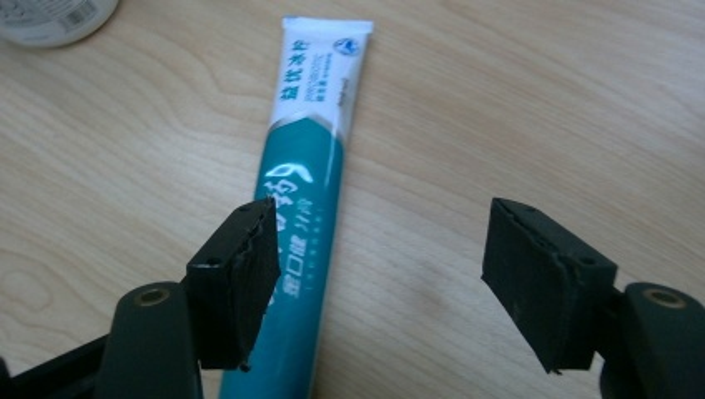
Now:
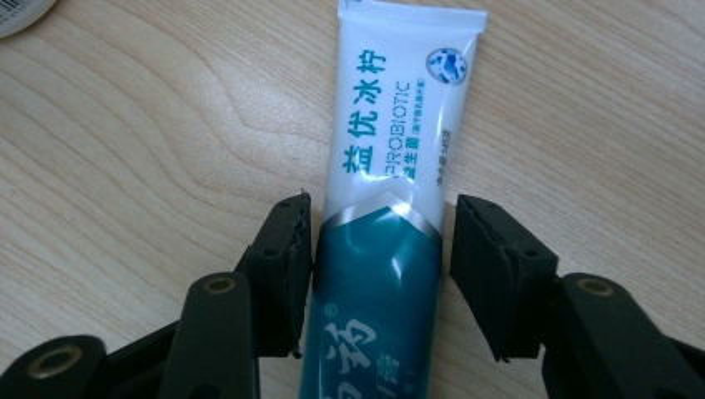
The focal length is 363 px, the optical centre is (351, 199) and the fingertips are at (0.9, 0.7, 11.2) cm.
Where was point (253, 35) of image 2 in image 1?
[230, 42]
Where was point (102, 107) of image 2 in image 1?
[124, 84]
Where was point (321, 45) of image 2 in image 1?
[273, 47]
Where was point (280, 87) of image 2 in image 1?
[245, 69]
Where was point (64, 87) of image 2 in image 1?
[100, 73]
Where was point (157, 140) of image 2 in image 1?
[160, 101]
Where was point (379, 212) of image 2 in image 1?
[301, 120]
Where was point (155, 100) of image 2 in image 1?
[161, 79]
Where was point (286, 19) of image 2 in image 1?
[253, 33]
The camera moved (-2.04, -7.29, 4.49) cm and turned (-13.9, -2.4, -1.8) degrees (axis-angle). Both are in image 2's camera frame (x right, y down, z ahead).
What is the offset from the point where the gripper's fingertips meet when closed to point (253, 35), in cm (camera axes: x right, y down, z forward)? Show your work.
Match in image 1: (230, 42)
Lens distortion: small
Without the rotation = (230, 42) rotated by (13.9, 2.4, 1.8) degrees = (237, -78)
Disparity in y = -78 - 35 = -113 px
Pixels from centre = -78 - 199 = -277 px
Depth = (focal length * move down - pixels from centre * move ahead) / disparity = (363 * (-7.29) - (-277) * 4.49) / (-113) = (-2646.27 - (-1243.73)) / (-113) = -1402.54 / (-113) = 12.4 cm
Right of the camera = (x - centre x) * depth / focal length = (253 - 351) * 12.4 / 363 = -3.3 cm
Down from the camera = (y - centre y) * depth / focal length = (35 - 199) * 12.4 / 363 = -5.6 cm
From the fingertips = (right, down, depth) - fingertips = (-3.3, -5.6, 12.4) - (0.9, 0.7, 11.2) = (-4.2, -6.3, 1.2) cm
Between the fingers? no
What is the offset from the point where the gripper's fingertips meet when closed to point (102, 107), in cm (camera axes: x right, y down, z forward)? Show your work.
Match in image 1: (124, 84)
Lens distortion: small
Without the rotation = (124, 84) rotated by (13.9, 2.4, 1.8) degrees = (125, -26)
Disparity in y = -26 - 107 = -133 px
Pixels from centre = -26 - 199 = -225 px
Depth = (focal length * move down - pixels from centre * move ahead) / disparity = (363 * (-7.29) - (-225) * 4.49) / (-133) = (-2646.27 - (-1010.25)) / (-133) = -1636.02 / (-133) = 12.3 cm
Right of the camera ~ -8.6 cm
Down from the camera ~ -3.2 cm
From the fingertips = (right, down, depth) - fingertips = (-8.6, -3.2, 12.3) - (0.9, 0.7, 11.2) = (-9.5, -3.9, 1.1) cm
Between the fingers? no
